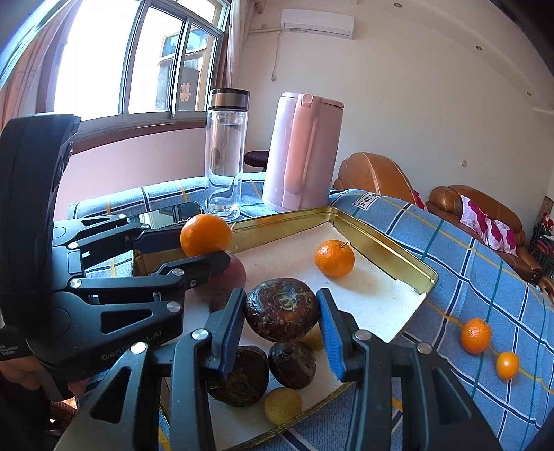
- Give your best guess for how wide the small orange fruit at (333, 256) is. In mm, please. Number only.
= 47
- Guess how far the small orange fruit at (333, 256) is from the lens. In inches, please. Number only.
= 9.2
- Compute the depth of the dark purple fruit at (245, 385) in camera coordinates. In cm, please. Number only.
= 10.5
